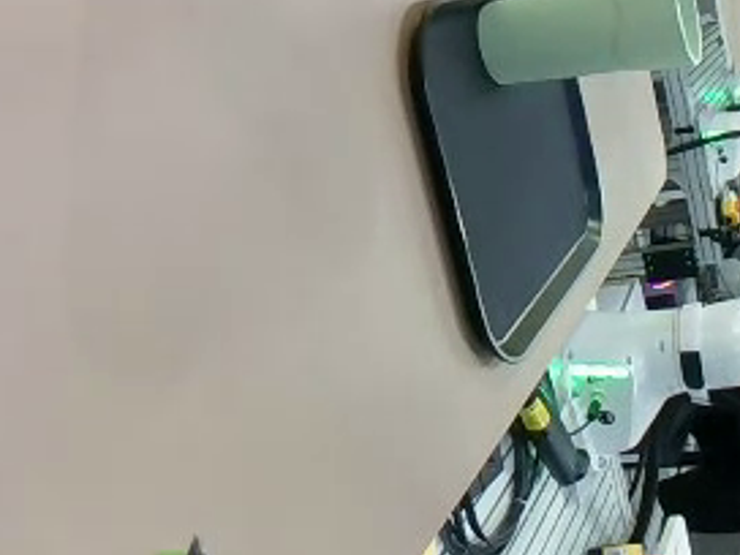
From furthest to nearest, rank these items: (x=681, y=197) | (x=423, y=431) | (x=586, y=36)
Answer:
(x=681, y=197)
(x=586, y=36)
(x=423, y=431)

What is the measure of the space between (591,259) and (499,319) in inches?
10.11

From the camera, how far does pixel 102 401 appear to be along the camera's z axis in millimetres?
369

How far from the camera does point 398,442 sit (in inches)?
22.31

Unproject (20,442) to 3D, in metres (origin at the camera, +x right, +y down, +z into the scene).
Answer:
(-0.124, 0.058, 0.332)

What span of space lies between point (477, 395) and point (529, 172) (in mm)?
216

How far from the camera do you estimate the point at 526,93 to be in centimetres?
80.3

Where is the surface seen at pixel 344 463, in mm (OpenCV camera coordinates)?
(-15, 98, 516)

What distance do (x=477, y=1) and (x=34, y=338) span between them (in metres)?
0.48

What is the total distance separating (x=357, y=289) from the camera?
1.795ft

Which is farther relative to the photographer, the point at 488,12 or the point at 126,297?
the point at 488,12

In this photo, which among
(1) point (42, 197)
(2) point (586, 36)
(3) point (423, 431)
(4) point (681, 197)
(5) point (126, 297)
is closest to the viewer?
(1) point (42, 197)

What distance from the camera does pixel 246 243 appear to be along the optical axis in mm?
461

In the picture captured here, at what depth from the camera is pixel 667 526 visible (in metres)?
1.46

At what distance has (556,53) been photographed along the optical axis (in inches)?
27.58

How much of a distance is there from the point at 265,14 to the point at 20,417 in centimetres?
25.0

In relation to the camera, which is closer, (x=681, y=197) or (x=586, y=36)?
(x=586, y=36)

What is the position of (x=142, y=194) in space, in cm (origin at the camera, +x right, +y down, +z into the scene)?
(-9.5, -3.3, 40.2)

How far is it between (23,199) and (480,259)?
1.293ft

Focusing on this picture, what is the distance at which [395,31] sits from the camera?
61.8 cm

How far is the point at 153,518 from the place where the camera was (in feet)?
1.27

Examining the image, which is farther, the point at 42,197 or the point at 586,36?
the point at 586,36

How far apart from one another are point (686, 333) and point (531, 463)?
264 mm
